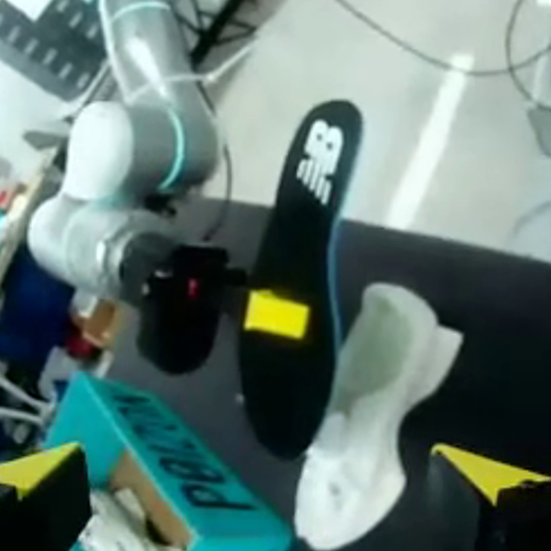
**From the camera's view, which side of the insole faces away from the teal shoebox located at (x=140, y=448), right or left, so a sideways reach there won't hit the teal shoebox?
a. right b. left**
a

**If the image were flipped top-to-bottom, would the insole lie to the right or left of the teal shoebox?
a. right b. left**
a

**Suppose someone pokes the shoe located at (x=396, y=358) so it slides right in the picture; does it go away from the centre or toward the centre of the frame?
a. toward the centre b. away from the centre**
b

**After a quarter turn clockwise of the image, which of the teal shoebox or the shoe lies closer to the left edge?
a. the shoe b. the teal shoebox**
b

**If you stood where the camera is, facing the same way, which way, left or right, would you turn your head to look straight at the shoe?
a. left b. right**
b

